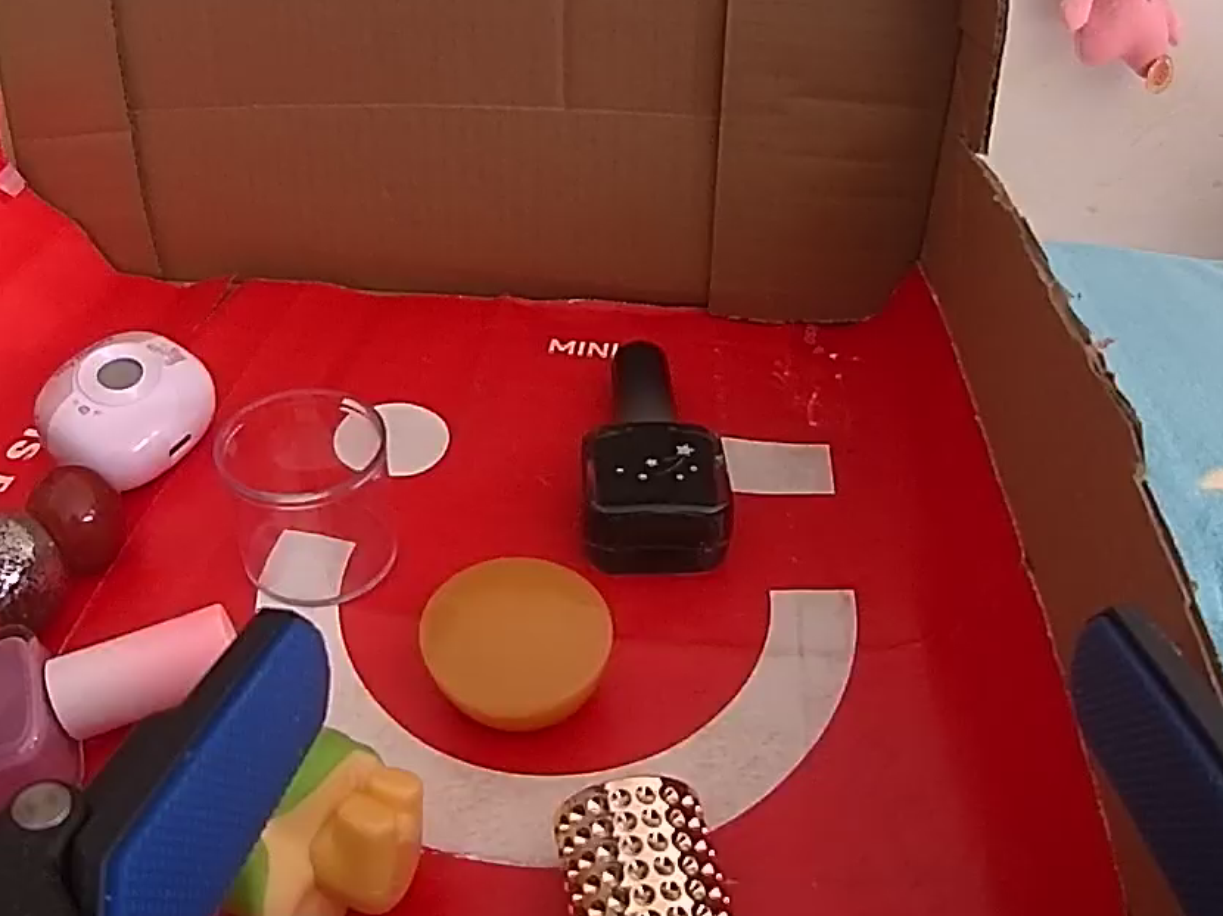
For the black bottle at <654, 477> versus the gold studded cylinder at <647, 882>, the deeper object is the black bottle.
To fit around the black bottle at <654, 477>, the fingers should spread 3.4 centimeters.
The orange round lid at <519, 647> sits 16.5 centimeters from the camera.
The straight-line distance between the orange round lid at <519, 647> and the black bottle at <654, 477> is 5.6 centimeters.
